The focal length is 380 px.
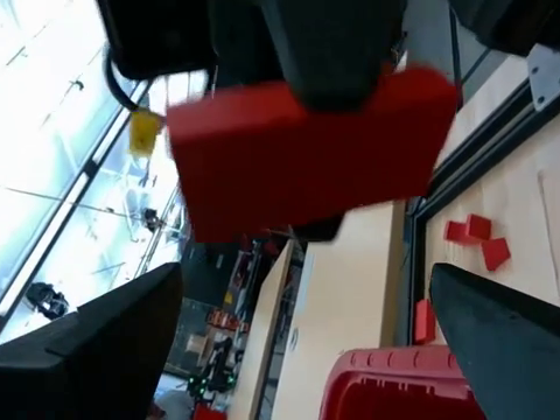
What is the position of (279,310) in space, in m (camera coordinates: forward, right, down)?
(1.775, -0.005, 0.475)

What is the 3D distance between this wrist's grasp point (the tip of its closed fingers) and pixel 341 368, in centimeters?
24.2

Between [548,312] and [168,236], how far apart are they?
4852mm

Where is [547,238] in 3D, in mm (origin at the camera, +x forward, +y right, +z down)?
(407, 287, 31)

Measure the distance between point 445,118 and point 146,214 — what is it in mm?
4893

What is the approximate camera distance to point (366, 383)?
1.013ft

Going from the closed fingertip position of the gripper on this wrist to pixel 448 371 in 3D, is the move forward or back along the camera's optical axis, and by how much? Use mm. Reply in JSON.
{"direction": "forward", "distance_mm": 84}

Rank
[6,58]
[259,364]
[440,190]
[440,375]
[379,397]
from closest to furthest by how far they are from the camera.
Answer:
[440,375]
[379,397]
[440,190]
[259,364]
[6,58]

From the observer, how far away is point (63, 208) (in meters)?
2.66

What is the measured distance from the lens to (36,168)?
324.3 centimetres

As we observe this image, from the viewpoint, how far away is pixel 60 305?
4116 mm

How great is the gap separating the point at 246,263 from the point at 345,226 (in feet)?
6.91

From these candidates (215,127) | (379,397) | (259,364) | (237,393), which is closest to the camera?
(215,127)

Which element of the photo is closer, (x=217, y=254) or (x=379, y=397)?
(x=379, y=397)

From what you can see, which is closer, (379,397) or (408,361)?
(408,361)

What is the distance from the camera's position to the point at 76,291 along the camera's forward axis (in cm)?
419.7

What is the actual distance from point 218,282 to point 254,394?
134.7 cm

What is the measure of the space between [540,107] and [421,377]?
1.275 ft

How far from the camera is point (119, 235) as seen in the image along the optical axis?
177.89 inches

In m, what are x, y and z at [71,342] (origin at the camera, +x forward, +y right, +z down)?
(0.061, -0.035, 0.022)

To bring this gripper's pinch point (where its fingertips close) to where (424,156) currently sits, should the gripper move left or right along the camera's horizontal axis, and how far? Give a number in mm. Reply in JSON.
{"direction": "right", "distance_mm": 24}

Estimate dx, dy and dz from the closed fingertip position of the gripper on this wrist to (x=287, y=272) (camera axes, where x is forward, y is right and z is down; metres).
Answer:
(1.762, 0.028, 0.288)

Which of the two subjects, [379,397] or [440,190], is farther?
[440,190]

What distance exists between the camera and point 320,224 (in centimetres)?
9.5

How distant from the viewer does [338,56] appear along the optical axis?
0.07 meters

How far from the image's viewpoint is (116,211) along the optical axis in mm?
4554

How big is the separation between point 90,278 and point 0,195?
1.63 m
